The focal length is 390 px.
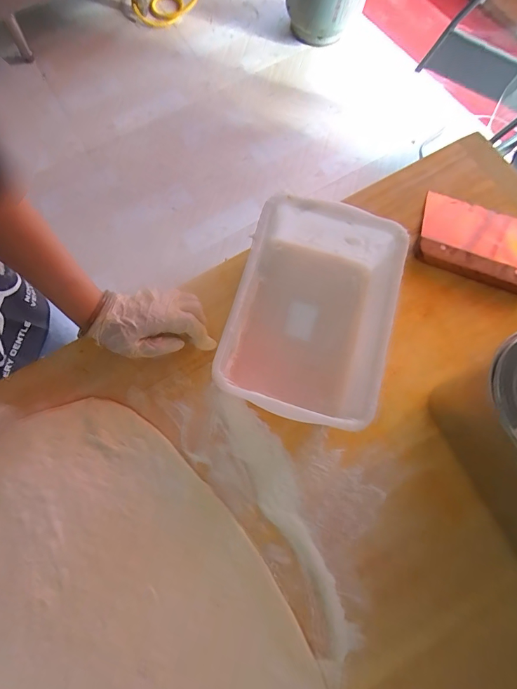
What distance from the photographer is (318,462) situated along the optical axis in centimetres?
44.5

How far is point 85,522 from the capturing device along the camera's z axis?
40.0 cm

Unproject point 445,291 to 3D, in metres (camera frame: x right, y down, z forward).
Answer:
(0.222, -0.068, 0.504)

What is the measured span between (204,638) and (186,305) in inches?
12.74

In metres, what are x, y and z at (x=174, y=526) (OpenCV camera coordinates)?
(-0.090, 0.183, 0.412)

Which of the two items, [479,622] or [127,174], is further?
[127,174]

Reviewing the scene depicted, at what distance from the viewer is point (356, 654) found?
41.1 cm

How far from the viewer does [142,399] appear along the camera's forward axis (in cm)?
44.0

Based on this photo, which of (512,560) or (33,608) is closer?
(33,608)

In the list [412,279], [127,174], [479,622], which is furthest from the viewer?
[127,174]

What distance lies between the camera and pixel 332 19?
1.456m

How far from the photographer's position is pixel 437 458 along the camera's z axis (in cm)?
46.5

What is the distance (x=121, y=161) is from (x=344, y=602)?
4.933 feet

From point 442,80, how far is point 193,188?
0.972 m

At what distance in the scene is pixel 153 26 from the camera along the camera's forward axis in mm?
1489

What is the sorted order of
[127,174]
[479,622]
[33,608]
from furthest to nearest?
[127,174]
[479,622]
[33,608]

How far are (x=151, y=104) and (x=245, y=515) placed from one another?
154.8 cm

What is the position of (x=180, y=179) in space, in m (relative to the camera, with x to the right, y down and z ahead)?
(-0.295, -0.613, 1.385)

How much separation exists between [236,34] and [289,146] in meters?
0.594

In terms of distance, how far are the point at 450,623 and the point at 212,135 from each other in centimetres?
153.7

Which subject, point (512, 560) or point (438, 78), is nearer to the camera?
point (512, 560)

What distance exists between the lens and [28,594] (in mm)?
383

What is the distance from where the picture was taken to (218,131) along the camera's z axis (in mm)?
1452
